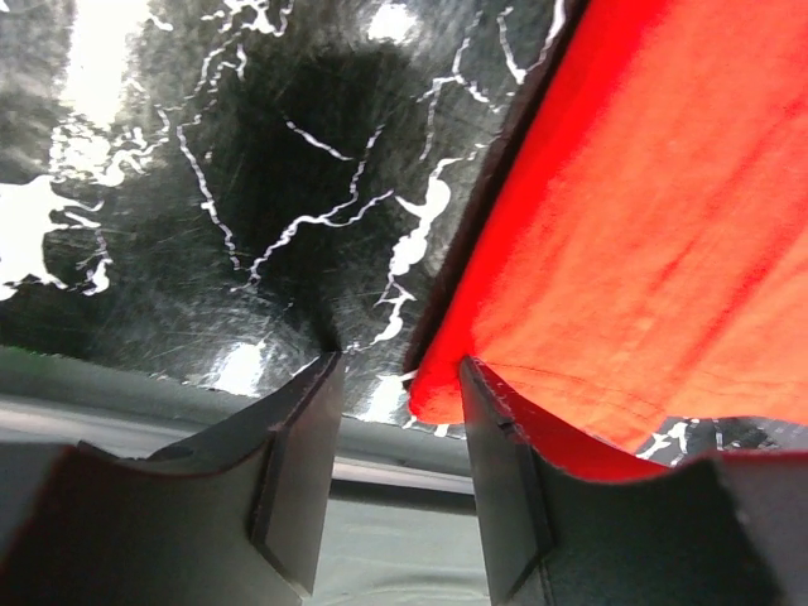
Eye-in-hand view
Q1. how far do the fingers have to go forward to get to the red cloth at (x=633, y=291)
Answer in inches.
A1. Around 0.8 in.

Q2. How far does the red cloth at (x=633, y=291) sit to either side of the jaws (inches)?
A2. Right 2.9 in.

